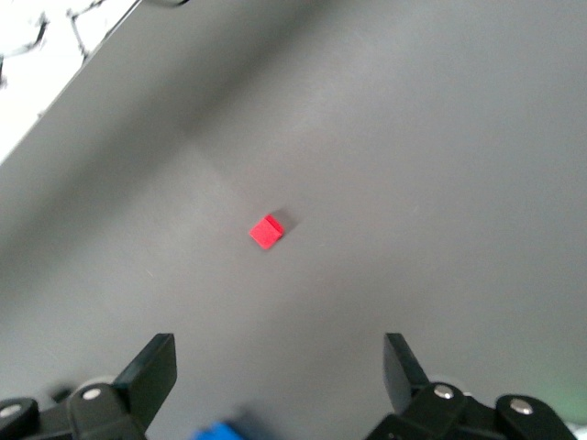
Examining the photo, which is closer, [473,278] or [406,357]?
[406,357]

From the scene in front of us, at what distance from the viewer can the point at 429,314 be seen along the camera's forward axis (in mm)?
585

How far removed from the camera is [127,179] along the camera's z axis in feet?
1.931

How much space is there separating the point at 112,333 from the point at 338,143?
20.60 inches

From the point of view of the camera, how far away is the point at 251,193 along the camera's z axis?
57.9 centimetres

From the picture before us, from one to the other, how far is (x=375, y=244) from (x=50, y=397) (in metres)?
0.674

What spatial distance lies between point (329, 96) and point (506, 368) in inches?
20.83

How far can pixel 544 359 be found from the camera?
0.576 meters

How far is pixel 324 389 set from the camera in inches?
24.49

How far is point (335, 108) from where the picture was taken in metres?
0.548

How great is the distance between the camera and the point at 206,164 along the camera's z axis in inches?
22.70

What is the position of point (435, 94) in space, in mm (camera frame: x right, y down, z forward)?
(210, -191, 532)

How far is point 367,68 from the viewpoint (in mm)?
534

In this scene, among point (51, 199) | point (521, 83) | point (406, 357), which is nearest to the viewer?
point (406, 357)

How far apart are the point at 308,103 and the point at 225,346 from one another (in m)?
0.437

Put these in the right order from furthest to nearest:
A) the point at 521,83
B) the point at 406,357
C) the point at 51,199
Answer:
1. the point at 51,199
2. the point at 521,83
3. the point at 406,357

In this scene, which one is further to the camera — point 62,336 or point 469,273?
point 62,336

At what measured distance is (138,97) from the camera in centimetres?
56.6

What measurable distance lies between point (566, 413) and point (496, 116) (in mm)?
504

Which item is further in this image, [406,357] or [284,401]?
[284,401]

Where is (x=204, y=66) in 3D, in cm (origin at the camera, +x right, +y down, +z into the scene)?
(-14.2, -24.2, 55.1)

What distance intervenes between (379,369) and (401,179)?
326 mm

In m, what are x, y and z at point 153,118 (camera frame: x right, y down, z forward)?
(-0.229, -0.166, 0.570)
